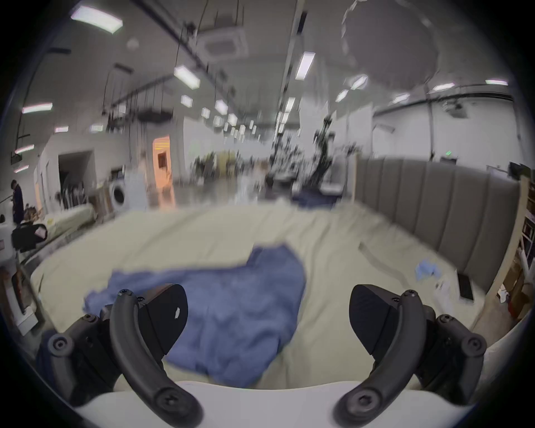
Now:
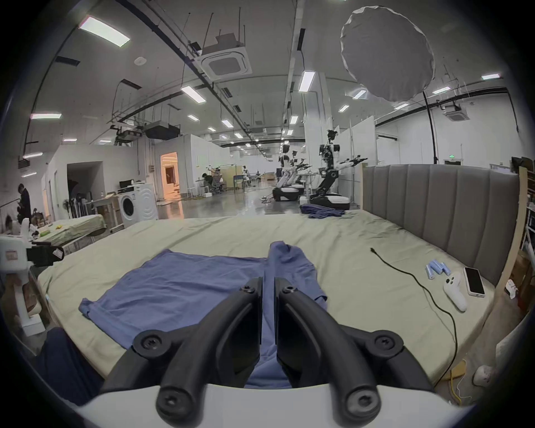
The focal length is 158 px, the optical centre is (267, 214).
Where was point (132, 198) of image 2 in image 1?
[123, 188]
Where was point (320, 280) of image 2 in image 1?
[304, 277]
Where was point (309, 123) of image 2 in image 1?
[306, 108]
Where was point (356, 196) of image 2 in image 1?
[349, 185]
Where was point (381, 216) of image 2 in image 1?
[373, 207]
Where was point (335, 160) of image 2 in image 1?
[330, 148]
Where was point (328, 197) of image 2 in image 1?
[321, 186]
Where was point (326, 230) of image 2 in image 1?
[314, 223]
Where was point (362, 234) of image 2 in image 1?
[352, 229]
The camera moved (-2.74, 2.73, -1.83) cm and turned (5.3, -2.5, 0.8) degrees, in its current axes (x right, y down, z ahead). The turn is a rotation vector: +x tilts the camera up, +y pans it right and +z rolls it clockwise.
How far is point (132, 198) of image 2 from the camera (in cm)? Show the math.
Match in image 1: (123, 188)
Lens distortion: too large to triangulate
Estimated depth ≈ 220.6 cm
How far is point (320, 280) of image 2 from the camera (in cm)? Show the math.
Match in image 1: (304, 277)
Lens distortion: too large to triangulate
Estimated depth ≈ 39.8 cm
